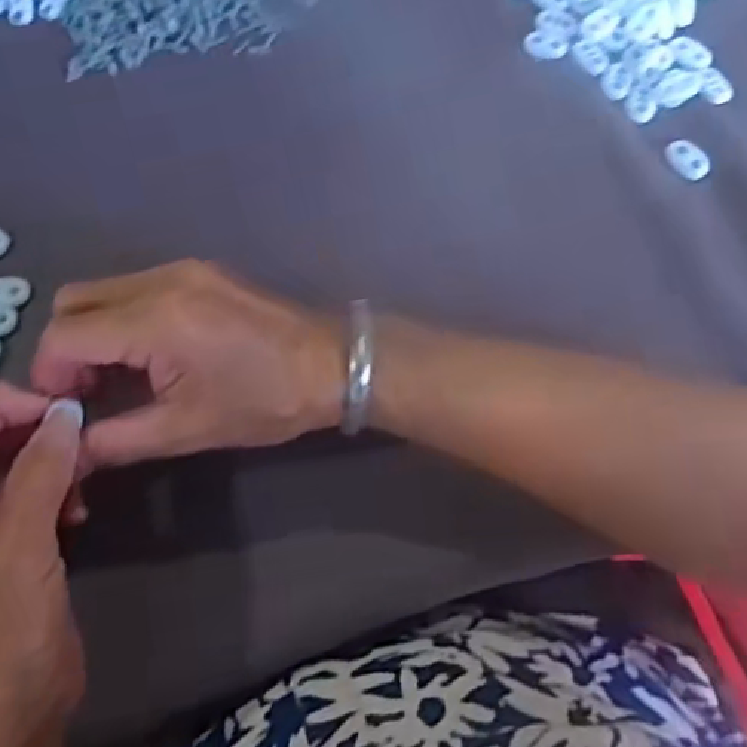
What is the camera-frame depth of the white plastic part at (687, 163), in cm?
42.6
